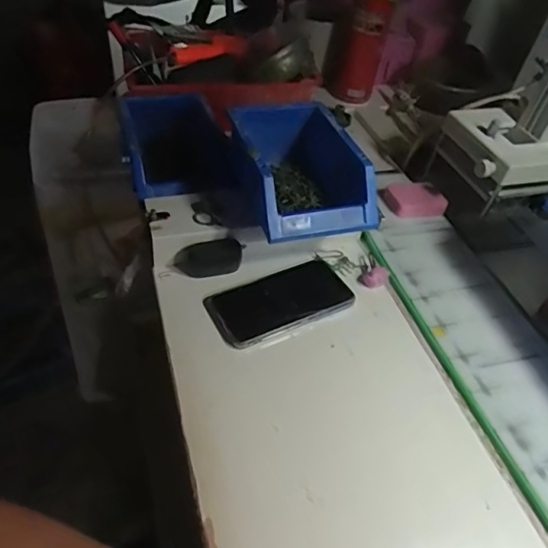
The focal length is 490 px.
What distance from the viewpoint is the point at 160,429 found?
1.064 m

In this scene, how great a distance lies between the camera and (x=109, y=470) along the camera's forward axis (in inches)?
40.87

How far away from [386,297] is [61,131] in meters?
0.697

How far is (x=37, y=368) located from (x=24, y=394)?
0.063 metres

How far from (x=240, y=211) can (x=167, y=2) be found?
948mm

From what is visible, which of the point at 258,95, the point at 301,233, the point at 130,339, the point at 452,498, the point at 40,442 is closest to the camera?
the point at 452,498

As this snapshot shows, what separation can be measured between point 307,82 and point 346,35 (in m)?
0.165

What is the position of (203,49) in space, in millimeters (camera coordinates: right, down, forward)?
(-110, -347, 745)

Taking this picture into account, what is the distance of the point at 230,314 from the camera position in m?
0.504

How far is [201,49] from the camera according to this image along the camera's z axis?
745mm

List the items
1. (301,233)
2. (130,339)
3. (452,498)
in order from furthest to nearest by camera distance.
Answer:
(130,339) > (301,233) > (452,498)

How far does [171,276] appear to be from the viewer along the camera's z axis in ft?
1.786

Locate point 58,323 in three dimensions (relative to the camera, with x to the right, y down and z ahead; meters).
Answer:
(-0.547, 0.125, 1.205)

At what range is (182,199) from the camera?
0.568 m

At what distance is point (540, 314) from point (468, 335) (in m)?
0.103

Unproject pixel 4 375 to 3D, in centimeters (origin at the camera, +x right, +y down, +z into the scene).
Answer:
(-63.6, 24.1, 111.4)

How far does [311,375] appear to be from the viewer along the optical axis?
1.608ft

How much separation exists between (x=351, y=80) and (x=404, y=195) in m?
0.310

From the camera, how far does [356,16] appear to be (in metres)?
0.807

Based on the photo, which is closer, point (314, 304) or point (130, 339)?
point (314, 304)

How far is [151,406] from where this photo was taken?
1.076 m

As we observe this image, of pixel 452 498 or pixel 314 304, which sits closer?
pixel 452 498

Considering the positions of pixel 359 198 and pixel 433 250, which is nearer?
pixel 359 198
